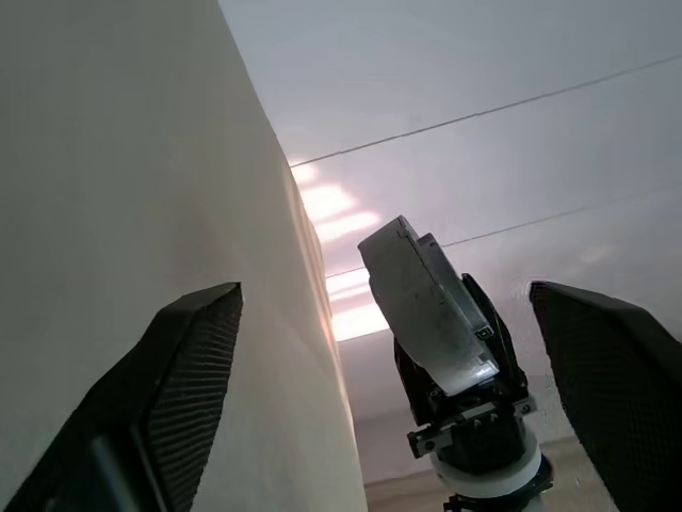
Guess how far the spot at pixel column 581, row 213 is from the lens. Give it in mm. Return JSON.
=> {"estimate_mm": 952}
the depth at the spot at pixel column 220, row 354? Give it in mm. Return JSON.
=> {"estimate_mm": 87}
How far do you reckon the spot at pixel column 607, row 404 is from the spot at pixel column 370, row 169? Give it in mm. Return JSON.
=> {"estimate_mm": 789}
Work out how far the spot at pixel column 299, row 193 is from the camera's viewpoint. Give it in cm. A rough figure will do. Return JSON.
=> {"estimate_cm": 85}
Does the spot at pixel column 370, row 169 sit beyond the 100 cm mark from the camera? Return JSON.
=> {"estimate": false}
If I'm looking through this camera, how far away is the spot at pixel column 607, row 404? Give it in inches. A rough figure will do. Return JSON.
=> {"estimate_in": 3}
